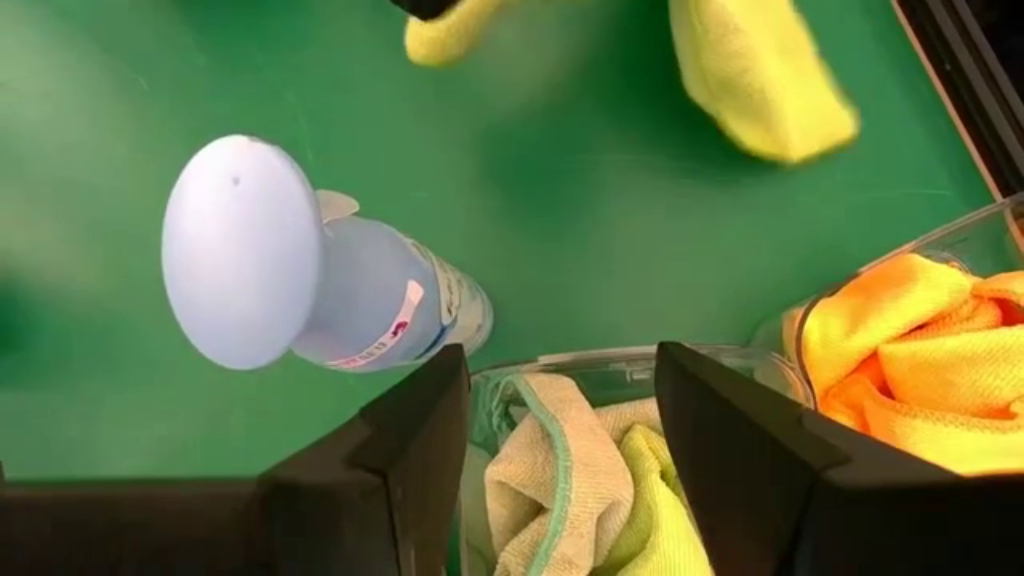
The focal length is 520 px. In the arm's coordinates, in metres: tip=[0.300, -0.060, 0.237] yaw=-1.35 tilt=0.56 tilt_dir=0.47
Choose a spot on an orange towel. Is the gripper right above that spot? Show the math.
Orange towel: at (912, 352)
Going straight down, the gripper lands at: (579, 380)
Offset right in the picture ≈ 0.155 m
Offset up in the picture ≈ 0.012 m
Picture right, in the arm's axes = (cos(yaw), sin(yaw)) = (cos(-1.35), sin(-1.35)) = (0.219, -0.976)
Picture up, in the arm's axes = (-sin(yaw), cos(yaw)) = (0.976, 0.219)
Move = offset right × picture right + offset up × picture up = 0.155 × (0.219, -0.976) + 0.012 × (0.976, 0.219) = (0.046, -0.149) m
New position = tip + move = (0.300, -0.060) + (0.046, -0.149) = (0.346, -0.209) m
Distance to move = √(0.046² + (-0.149)²) = 0.156 m
Lined up (within 0.02 m)? 0.156 ≥ 0.02, so no
